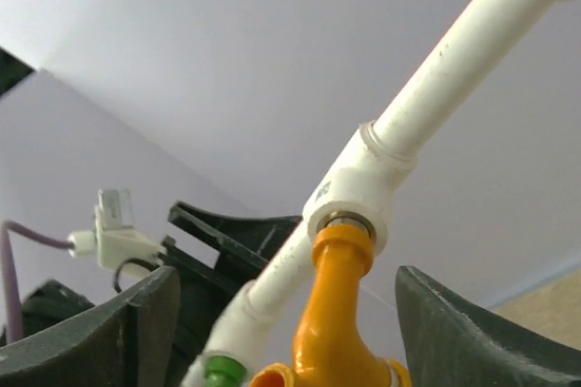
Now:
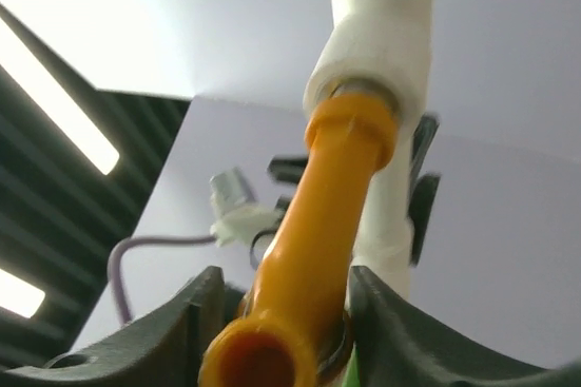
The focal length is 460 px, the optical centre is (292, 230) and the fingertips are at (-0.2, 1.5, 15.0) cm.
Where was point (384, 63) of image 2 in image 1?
[380, 218]
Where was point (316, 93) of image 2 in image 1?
[323, 214]
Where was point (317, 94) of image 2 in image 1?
[323, 215]
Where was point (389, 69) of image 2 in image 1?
[382, 223]
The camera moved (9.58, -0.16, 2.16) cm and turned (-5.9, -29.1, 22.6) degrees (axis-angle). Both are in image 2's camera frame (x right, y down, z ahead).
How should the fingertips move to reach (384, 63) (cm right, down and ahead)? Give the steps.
Same point in image 1: (380, 218)
Lens distortion: small
Without the rotation = (380, 218) rotated by (5.9, 29.1, -22.6) degrees = (645, 63)
Shift in x = 645 - 384 = 261 px
Pixels from centre = 645 - 292 = 353 px
Depth = (focal length · move right - pixels from centre · move ahead) / shift = (460 · 9.58 - 353 · 2.16) / 261 = (4406.8 - 762.48) / 261 = 3644.32 / 261 = 14.0 cm
Right of the camera = (x - centre x) · depth / focal length = (384 - 292) · 14.0 / 460 = 2.8 cm
Down from the camera = (y - centre y) · depth / focal length = (63 - 230) · 14.0 / 460 = -5.1 cm
Offset = (right, down, depth) - fingertips = (2.8, -5.1, 14.0) - (-0.2, 1.5, 15.0) = (3.0, -6.6, -1.0) cm
Is that point where the fingertips would close? no
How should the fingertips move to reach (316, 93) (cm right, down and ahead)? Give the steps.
Same point in image 1: (323, 214)
Lens distortion: small
Without the rotation = (323, 214) rotated by (5.9, 29.1, -22.6) degrees = (563, 94)
Shift in x = 563 - 316 = 247 px
Pixels from centre = 563 - 292 = 271 px
Depth = (focal length · move right - pixels from centre · move ahead) / shift = (460 · 9.58 - 271 · 2.16) / 247 = (4406.8 - 585.36) / 247 = 3821.44 / 247 = 15.5 cm
Right of the camera = (x - centre x) · depth / focal length = (316 - 292) · 15.5 / 460 = 0.8 cm
Down from the camera = (y - centre y) · depth / focal length = (93 - 230) · 15.5 / 460 = -4.6 cm
Offset = (right, down, depth) - fingertips = (0.8, -4.6, 15.5) - (-0.2, 1.5, 15.0) = (1.0, -6.1, 0.5) cm
Is that point where the fingertips would close? no
